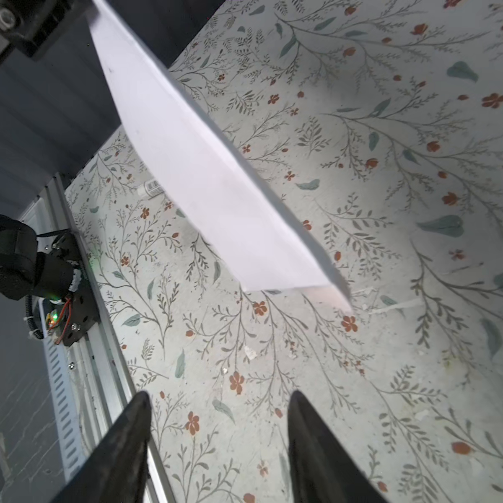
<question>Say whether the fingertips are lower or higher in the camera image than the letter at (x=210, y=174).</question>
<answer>lower</answer>
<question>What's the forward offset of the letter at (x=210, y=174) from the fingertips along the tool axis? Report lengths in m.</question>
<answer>0.033</answer>
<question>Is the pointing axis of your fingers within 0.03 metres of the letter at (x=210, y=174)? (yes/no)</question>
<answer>no</answer>
